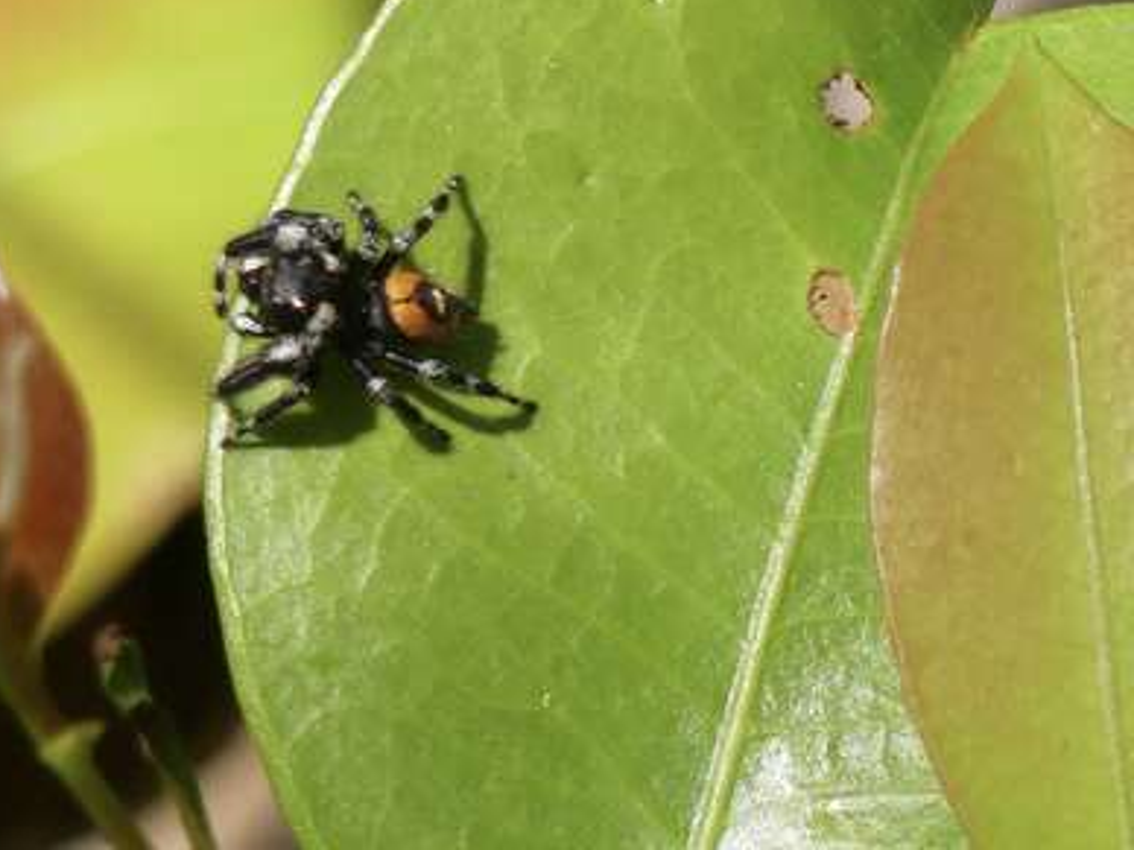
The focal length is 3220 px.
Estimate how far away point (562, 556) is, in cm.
8.3
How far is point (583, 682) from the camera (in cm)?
8.3
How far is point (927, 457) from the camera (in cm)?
7.8
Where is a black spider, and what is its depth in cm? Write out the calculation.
Location: (340, 311)
Endpoints: (214, 281), (533, 404)
Size in pixels = sqrt((533 - 214)^2 + (404 - 281)^2) = 342 px
Actual size: about 1.0 cm
Distance = focal length * actual size / size in pixels = 3220 * 1.0 / 342 = 9.4 cm
